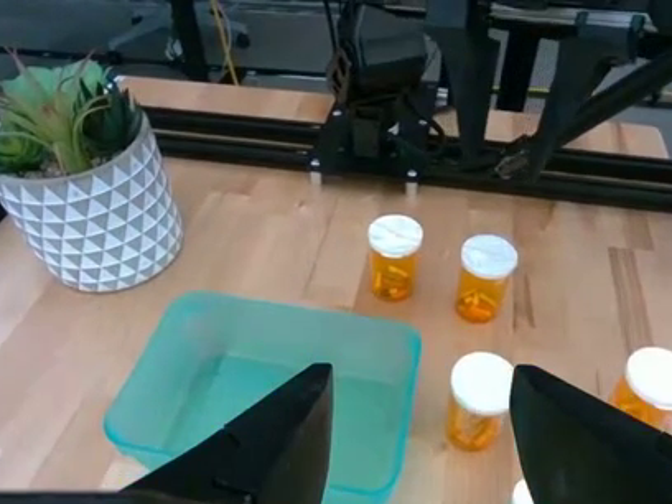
Input: If you packed items into a bag while scanning the picture left to right, would the white cap @ (659, 373) go in after the small bottle @ (488, 252)?
Output: Yes.
Input: Which vertical line of a 3x3 composition grid lies closer to the white cap @ (659, 373): left or right?
Output: Right.
Input: Where should a robot be, right or left of the small bottle @ (488, 252), to push it away from the side edge of the picture it's nearest?
Output: Right.
